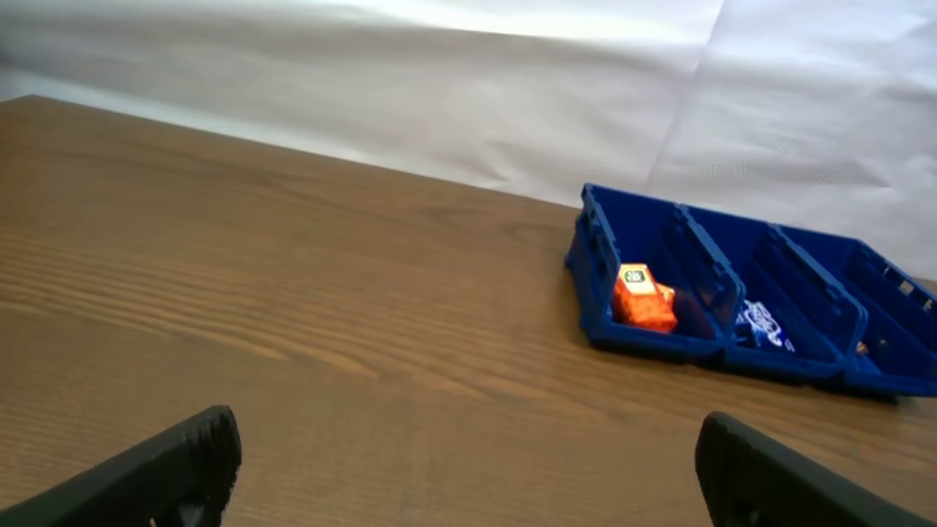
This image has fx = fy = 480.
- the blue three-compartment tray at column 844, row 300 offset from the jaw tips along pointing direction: 0.267 m
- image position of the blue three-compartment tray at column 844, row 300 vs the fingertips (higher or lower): higher
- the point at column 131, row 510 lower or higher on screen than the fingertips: lower
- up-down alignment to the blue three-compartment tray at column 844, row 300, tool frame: down 0.117 m
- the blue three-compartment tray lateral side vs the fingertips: right
